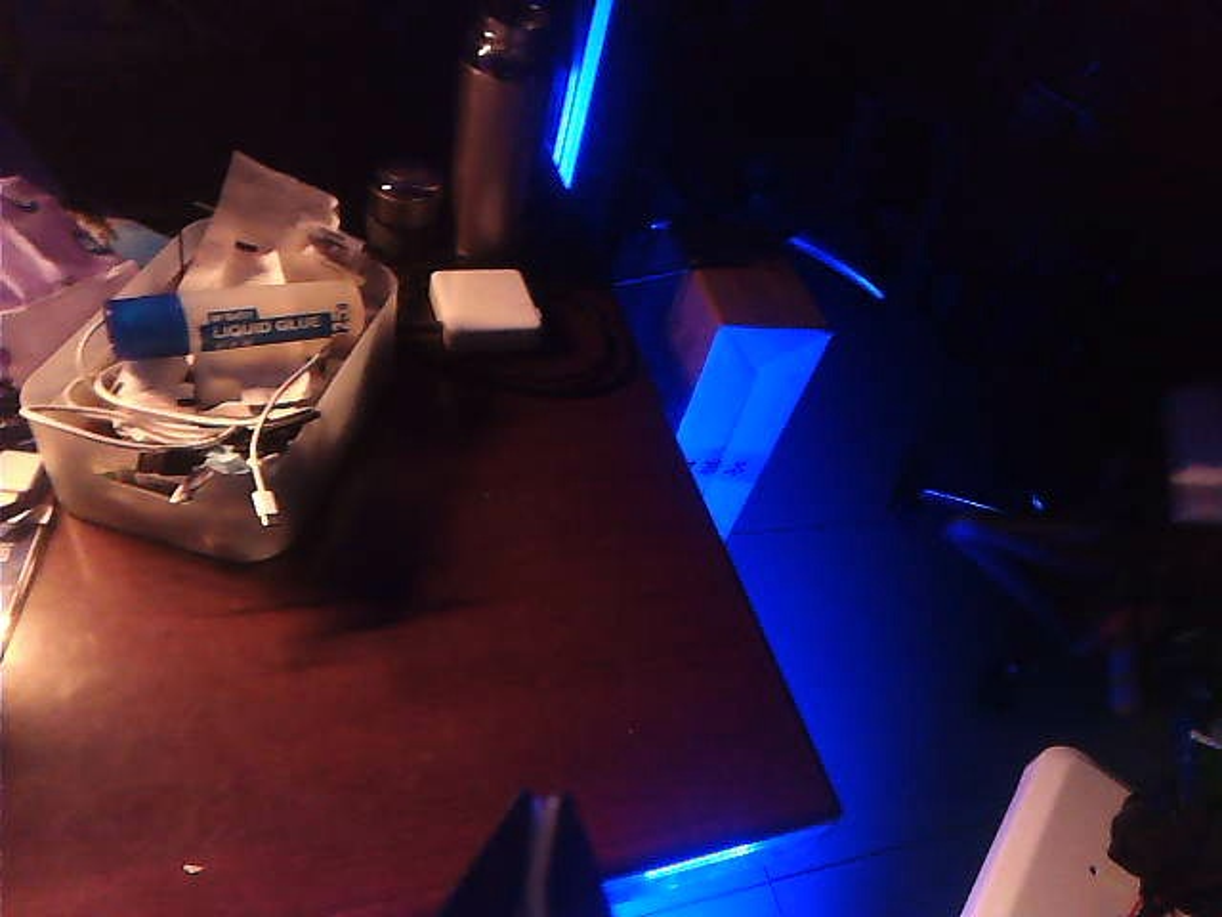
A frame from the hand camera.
From the camera's spot, on which side of the white power adapter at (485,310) should I tell someone to look for the blue cap at (146,325), left or right?
(a) right (b) left
(b)

Which would hide a smaller part of the camera image when carried close to the lens, the blue cap at (146,325) or the white power adapter?
(a) the white power adapter (b) the blue cap
(b)

If you read the photo like a line of English text, does the blue cap at (146,325) come before or after the middle?
(a) before (b) after
(a)

If a claw at its widest opening fit the blue cap at (146,325) with no room to spare, could it pick up the white power adapter?
(a) yes (b) no
(b)

